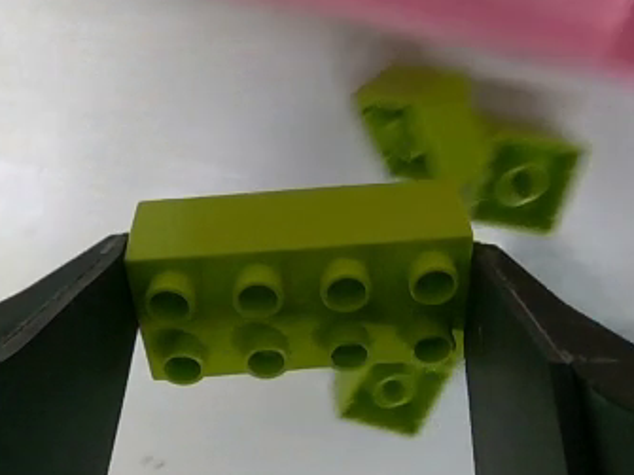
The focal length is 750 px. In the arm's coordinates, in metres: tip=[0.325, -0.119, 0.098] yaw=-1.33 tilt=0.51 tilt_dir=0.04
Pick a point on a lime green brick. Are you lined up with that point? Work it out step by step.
Lime green brick: at (422, 122)
Spot straight below the gripper: (289, 258)
Gap right in the image ≈ 0.042 m
Gap up in the image ≈ 0.006 m
Image right, in the arm's axes = (cos(yaw), sin(yaw)) = (cos(-1.33), sin(-1.33)) = (0.238, -0.971)
Image up, in the arm's axes = (-sin(yaw), cos(yaw)) = (0.971, 0.238)
Move = gap right × image right + gap up × image up = 0.042 × (0.238, -0.971) + 0.006 × (0.971, 0.238) = (0.016, -0.039) m
New position = tip + move = (0.325, -0.119) + (0.016, -0.039) = (0.341, -0.158) m
Length of the move = √(0.016² + (-0.039)²) = 0.042 m
Lined up (within 0.02 m)? 0.042 ≥ 0.02, so no
